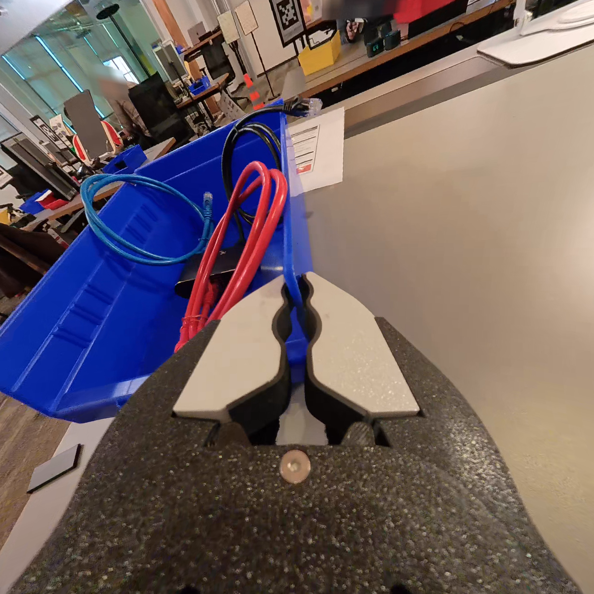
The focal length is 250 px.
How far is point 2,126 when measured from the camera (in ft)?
16.132

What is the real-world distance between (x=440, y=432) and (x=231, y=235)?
0.322m

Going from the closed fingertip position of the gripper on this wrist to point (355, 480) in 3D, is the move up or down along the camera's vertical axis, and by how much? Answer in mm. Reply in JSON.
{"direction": "down", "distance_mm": 45}

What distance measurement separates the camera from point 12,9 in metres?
4.238

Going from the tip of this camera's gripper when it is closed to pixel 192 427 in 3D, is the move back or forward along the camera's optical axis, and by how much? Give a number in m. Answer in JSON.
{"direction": "back", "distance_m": 0.083}

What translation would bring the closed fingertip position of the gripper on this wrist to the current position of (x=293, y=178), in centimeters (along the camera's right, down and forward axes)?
(-0.2, -8.5, 5.5)

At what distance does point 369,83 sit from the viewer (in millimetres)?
1399

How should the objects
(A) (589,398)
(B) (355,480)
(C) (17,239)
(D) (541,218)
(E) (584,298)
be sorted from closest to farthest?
(B) (355,480)
(A) (589,398)
(E) (584,298)
(D) (541,218)
(C) (17,239)

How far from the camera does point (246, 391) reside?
0.068m

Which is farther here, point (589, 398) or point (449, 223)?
point (449, 223)

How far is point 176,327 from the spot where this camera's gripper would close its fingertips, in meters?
0.174

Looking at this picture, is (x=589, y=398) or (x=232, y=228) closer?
(x=589, y=398)

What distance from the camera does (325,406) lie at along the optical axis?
2.76 inches

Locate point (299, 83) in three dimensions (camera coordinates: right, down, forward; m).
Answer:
(0.014, -1.292, 1.510)

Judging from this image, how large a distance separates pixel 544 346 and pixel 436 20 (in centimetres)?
176.1

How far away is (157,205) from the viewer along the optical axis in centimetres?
32.7

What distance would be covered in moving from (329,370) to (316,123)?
55.2 centimetres

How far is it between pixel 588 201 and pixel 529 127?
0.129 m

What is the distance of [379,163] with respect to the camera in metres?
0.321

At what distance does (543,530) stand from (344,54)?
212.0cm

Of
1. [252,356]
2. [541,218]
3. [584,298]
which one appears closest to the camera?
[252,356]

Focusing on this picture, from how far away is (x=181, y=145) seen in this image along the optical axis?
3.236 metres

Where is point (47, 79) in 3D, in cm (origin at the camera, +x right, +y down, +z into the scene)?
(-488.4, -424.9, 487.2)

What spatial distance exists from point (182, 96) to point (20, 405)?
383.8 cm

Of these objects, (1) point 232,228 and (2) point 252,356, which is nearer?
(2) point 252,356

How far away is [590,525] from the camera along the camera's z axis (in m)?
0.100

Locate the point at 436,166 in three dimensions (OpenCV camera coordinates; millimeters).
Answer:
(153, -143, 274)
